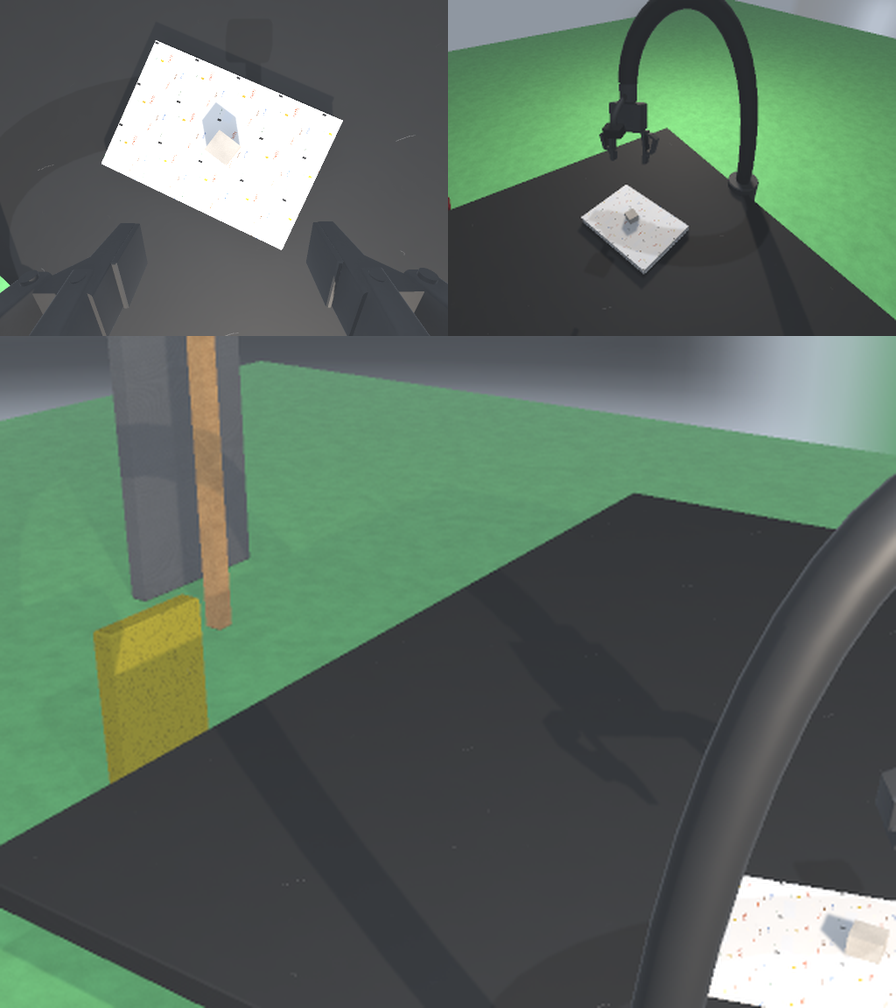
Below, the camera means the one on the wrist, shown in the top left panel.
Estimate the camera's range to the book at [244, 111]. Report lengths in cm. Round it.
About 25 cm.
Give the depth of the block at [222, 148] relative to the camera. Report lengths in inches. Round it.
About 9 in.
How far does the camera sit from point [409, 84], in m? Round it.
About 0.25 m.
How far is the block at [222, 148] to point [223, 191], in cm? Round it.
About 5 cm.
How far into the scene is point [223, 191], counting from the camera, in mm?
About 249 mm.
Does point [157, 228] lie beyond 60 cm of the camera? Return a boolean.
False
